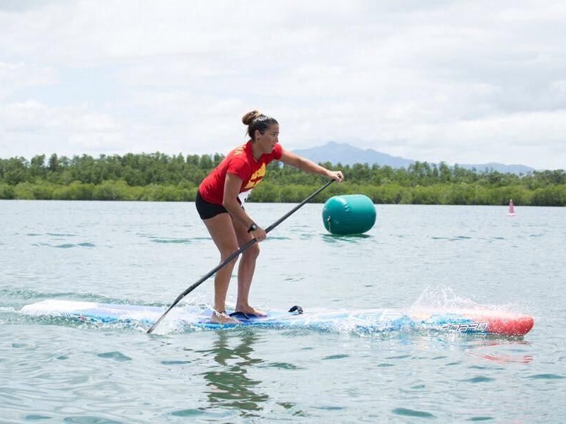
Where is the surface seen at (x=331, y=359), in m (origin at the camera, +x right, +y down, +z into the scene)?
(0.43, 1.31, 13.86)

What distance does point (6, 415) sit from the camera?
10216 millimetres

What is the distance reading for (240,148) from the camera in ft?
50.7

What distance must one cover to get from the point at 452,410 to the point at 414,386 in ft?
4.06

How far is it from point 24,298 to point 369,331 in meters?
6.85

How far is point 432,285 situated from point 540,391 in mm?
15184

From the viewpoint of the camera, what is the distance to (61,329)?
1660 centimetres

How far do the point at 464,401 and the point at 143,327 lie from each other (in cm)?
640

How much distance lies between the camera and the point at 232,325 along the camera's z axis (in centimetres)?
1669

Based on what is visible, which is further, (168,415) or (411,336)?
(411,336)

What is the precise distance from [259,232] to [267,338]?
1.11 m

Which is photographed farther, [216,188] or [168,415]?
[216,188]

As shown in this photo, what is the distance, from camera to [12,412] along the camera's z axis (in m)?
10.3

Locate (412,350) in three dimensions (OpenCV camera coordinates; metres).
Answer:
(1.20, 1.29, 14.49)

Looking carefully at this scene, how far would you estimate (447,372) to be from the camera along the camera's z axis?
1286 cm

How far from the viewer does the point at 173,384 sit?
1203 cm

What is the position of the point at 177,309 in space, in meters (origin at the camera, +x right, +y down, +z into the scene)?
(-1.22, 1.13, 17.94)

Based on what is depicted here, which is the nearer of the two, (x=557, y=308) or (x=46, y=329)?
(x=46, y=329)

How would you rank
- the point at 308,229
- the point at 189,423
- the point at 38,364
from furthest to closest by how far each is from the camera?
1. the point at 308,229
2. the point at 38,364
3. the point at 189,423

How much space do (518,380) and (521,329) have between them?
142 inches

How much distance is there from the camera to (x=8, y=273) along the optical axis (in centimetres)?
2822

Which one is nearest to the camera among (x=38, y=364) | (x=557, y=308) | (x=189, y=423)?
(x=189, y=423)

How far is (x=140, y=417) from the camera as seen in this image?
33.8 ft
